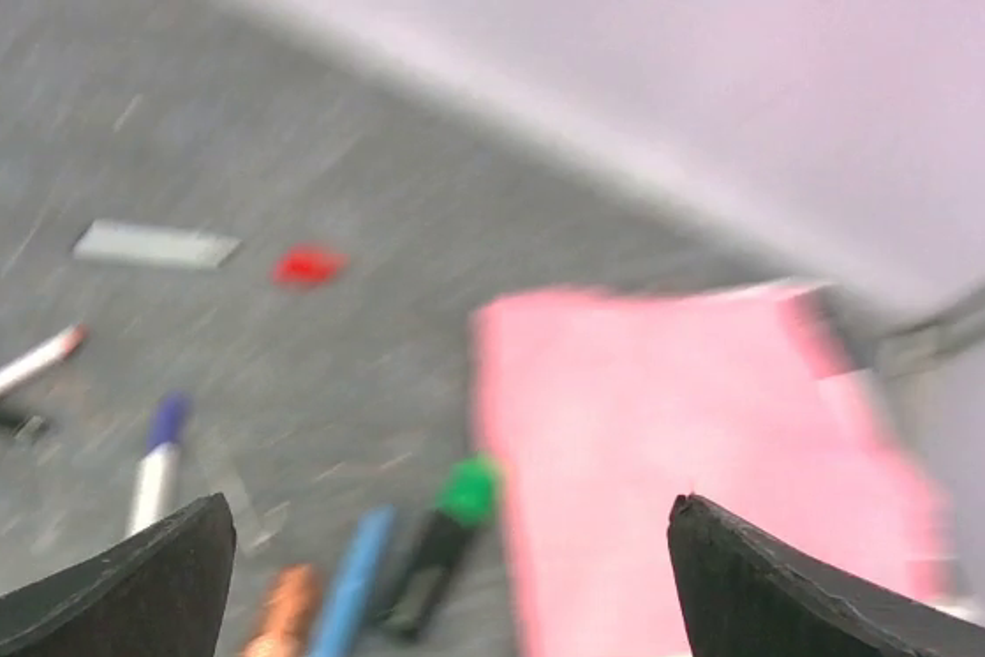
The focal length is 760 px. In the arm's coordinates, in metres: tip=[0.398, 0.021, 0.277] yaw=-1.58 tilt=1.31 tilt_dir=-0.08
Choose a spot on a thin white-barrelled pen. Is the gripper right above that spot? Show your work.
Thin white-barrelled pen: at (60, 344)
Spot straight below the gripper: (331, 655)
Offset right in the picture ≈ -0.152 m
Offset up in the picture ≈ 0.157 m
Picture right, in the arm's axes = (cos(yaw), sin(yaw)) = (cos(-1.58), sin(-1.58)) = (-0.009, -1.000)
Picture up, in the arm's axes = (-sin(yaw), cos(yaw)) = (1.000, -0.009)
Move = offset right * picture right + offset up * picture up = -0.152 * (-0.009, -1.000) + 0.157 * (1.000, -0.009) = (0.158, 0.151) m
Target = tip + move = (0.398, 0.021) + (0.158, 0.151) = (0.556, 0.172) m
Distance to move = sqrt(0.158^2 + 0.151^2) = 0.219 m
Lined up (within 0.02 m)? 0.219 >= 0.02, so no
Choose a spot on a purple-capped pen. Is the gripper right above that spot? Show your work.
Purple-capped pen: at (159, 462)
Spot straight below the gripper: (331, 655)
Offset right in the picture ≈ -0.094 m
Offset up in the picture ≈ 0.095 m
Picture right, in the arm's axes = (cos(yaw), sin(yaw)) = (cos(-1.58), sin(-1.58)) = (-0.009, -1.000)
Picture up, in the arm's axes = (-sin(yaw), cos(yaw)) = (1.000, -0.009)
Move = offset right * picture right + offset up * picture up = -0.094 * (-0.009, -1.000) + 0.095 * (1.000, -0.009) = (0.096, 0.093) m
Target = tip + move = (0.398, 0.021) + (0.096, 0.093) = (0.494, 0.114) m
Distance to move = sqrt(0.096^2 + 0.093^2) = 0.134 m
Lined up (within 0.02 m)? 0.134 >= 0.02, so no
